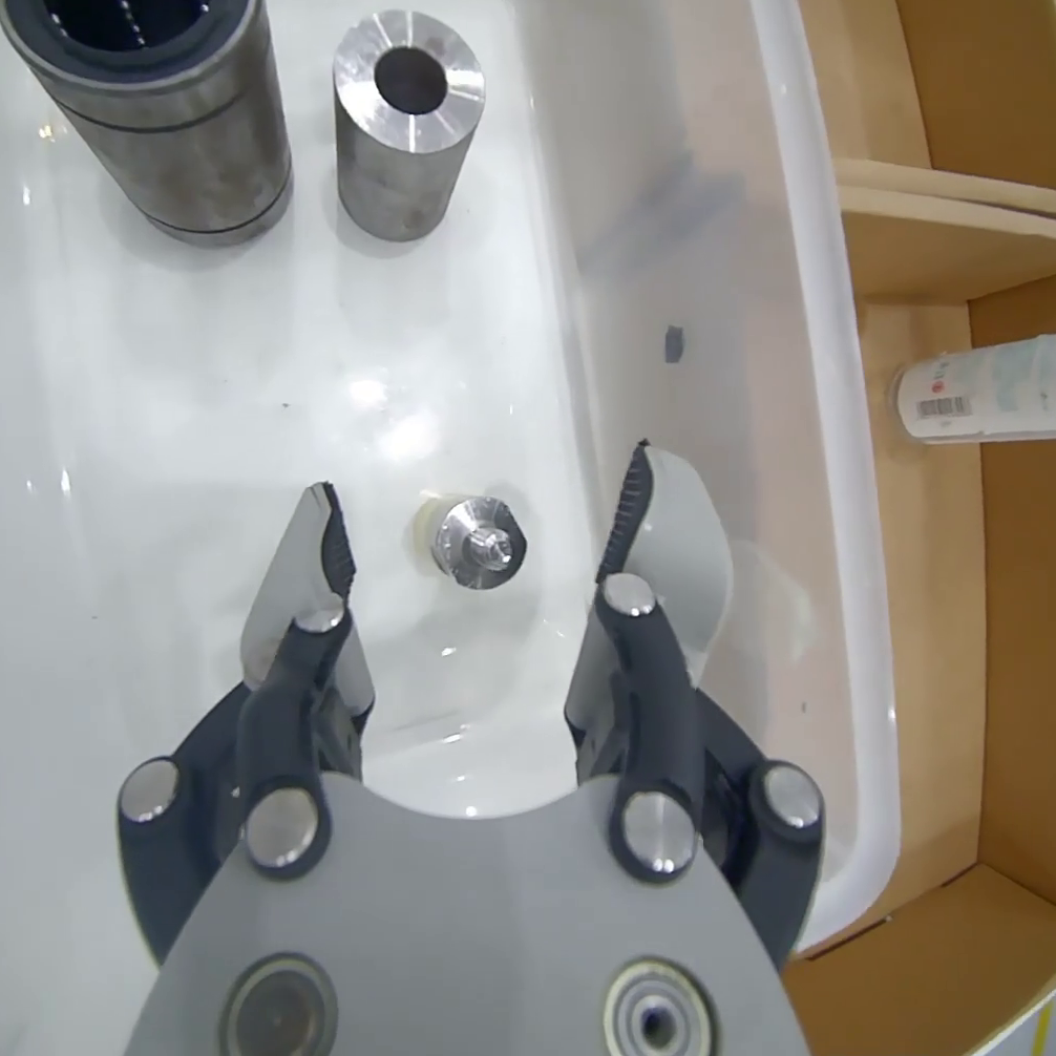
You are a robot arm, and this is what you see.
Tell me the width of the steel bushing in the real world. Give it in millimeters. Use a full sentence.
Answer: A grasp on the steel bushing requires a jaw opening of about 36 millimetres.
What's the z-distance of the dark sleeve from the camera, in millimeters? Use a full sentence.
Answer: Along the camera's viewing axis, the dark sleeve is 92 millimetres out.
